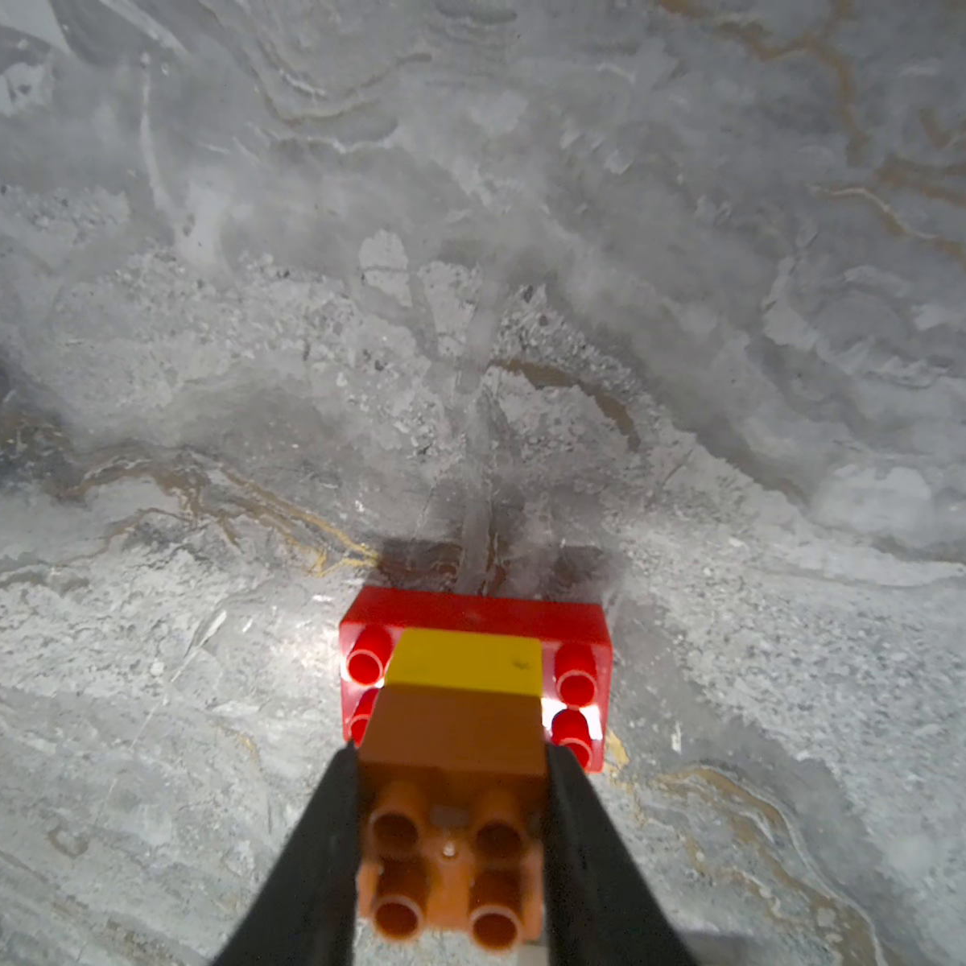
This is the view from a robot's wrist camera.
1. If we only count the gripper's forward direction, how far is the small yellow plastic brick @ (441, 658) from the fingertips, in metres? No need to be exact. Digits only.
0.02
